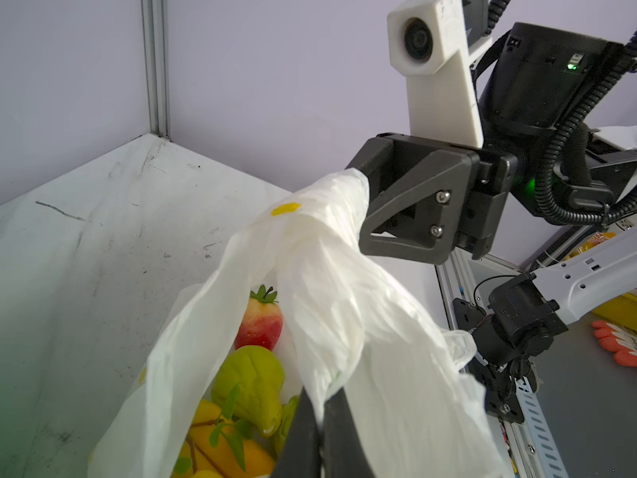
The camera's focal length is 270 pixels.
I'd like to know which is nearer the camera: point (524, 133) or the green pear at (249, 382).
Point (524, 133) sits closer.
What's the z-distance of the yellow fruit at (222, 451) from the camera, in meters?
Estimated at 0.233 meters.
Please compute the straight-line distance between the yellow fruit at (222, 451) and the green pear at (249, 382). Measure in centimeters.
I get 5.2 centimeters.
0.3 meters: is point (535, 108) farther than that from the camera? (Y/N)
N
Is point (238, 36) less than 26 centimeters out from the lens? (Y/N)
N
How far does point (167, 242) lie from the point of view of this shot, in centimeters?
42.2 centimeters, roughly.
